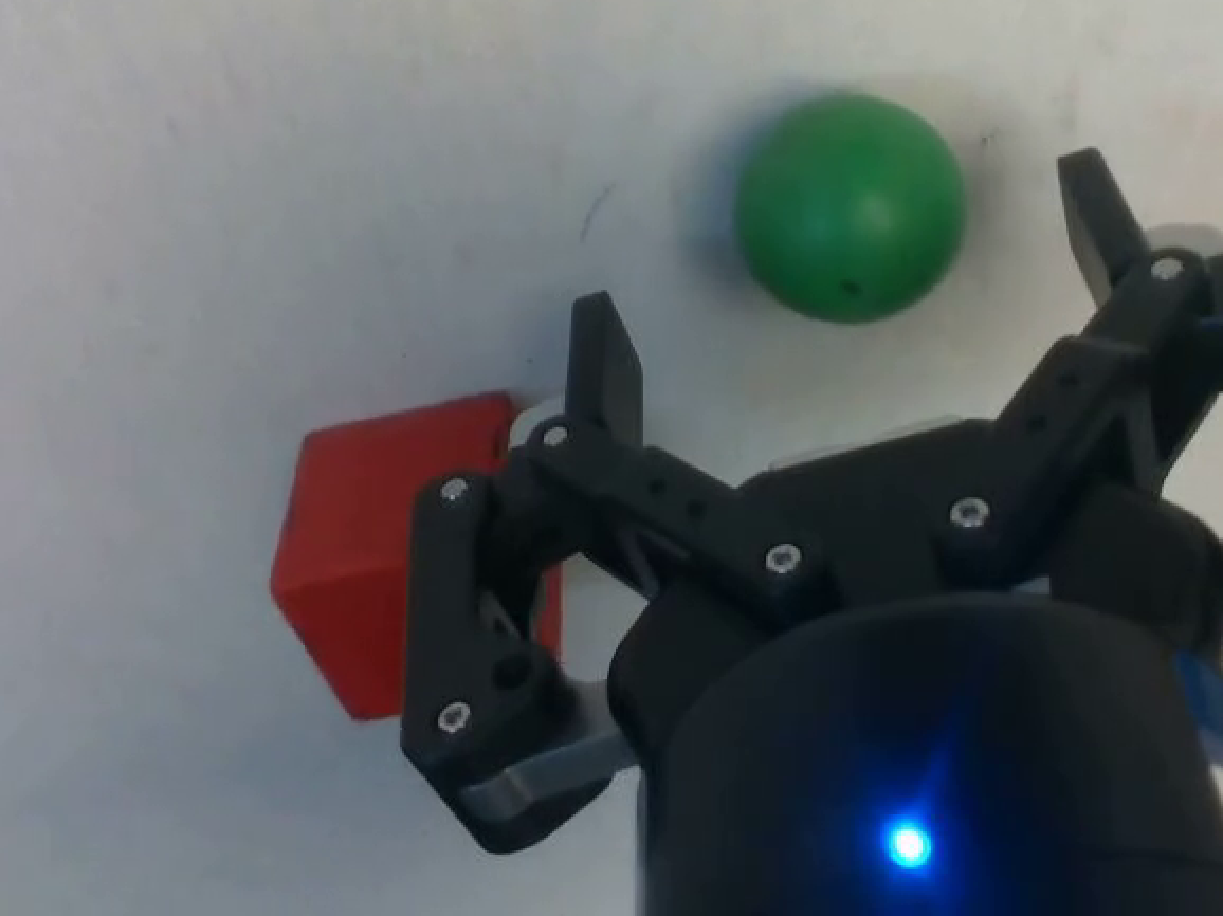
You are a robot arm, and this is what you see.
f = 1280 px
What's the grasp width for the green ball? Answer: 4.2 cm
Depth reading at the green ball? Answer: 23.0 cm
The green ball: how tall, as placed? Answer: 4.1 cm
